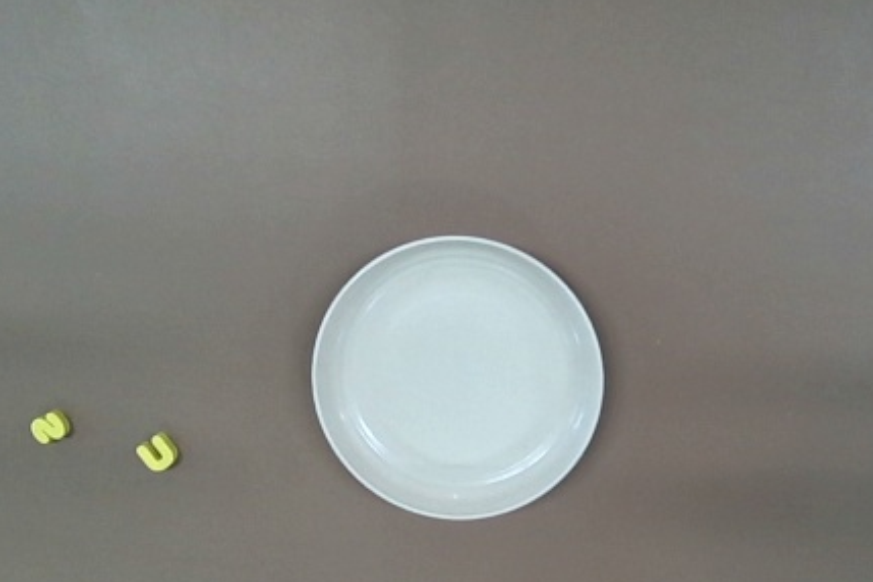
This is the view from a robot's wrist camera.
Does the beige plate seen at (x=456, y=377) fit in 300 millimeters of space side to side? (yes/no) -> yes
